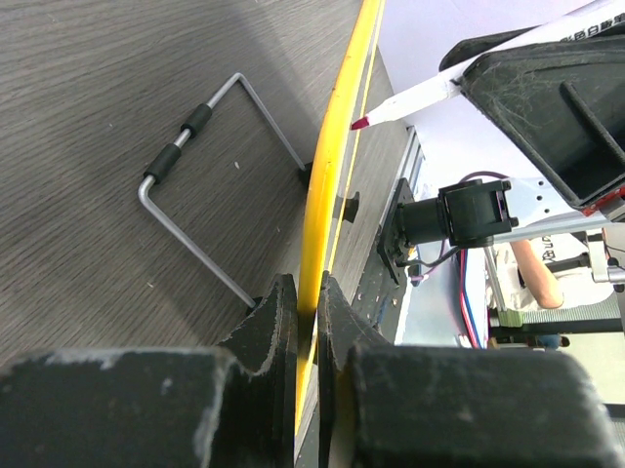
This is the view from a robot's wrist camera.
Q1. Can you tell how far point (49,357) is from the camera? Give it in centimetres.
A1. 3.4

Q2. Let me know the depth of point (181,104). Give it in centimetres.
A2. 24.2

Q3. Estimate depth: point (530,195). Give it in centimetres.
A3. 46.6

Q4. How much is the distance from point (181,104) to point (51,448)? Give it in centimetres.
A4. 24.3

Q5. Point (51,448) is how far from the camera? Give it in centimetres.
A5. 2.9

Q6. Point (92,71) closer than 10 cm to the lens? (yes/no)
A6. no

